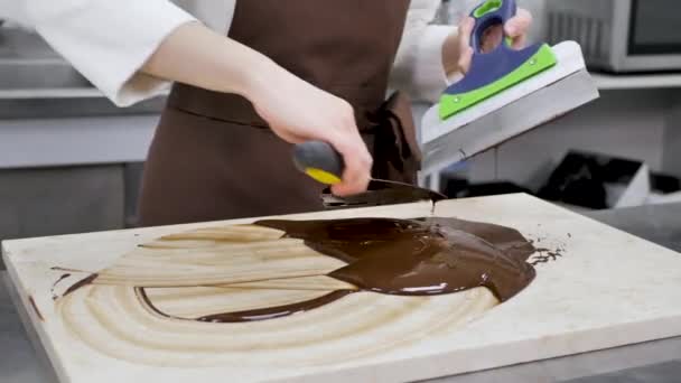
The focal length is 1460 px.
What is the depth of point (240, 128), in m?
1.929
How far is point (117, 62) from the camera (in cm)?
161.0
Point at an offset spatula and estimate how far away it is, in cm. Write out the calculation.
Pixel: (333, 173)
Edges: (294, 158), (446, 198)
Size in the image = sqrt((446 - 294)^2 + (198 - 158)^2) = 157 px
Actual size: about 17.0 cm
Depth = focal length * actual size / size in the image = 1460 * 17.0 / 157 = 158.1 cm
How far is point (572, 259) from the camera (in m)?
1.738
